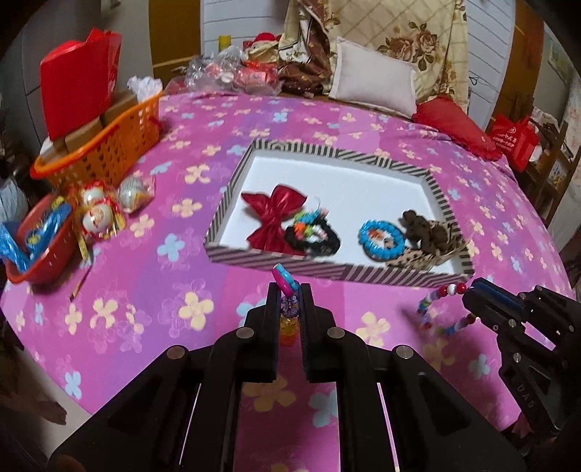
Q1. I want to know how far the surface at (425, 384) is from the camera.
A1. 4.9 centimeters

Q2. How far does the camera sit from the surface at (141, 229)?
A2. 26.9 centimeters

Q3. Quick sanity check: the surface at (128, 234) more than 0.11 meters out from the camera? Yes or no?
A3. yes

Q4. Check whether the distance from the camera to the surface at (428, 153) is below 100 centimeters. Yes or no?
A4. yes

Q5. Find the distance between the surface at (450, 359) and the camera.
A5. 17.8 centimeters

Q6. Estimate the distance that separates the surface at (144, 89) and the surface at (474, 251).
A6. 71.1 centimeters

